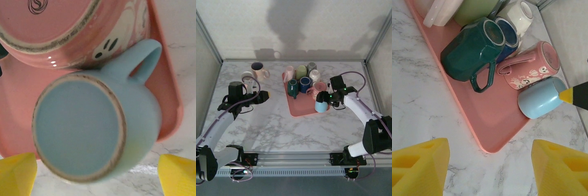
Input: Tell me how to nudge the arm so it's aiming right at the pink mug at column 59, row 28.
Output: Just 1.7 cm to the left and 7.1 cm up.
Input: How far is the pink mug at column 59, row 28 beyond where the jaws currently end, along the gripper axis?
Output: Estimated 0.8 cm.
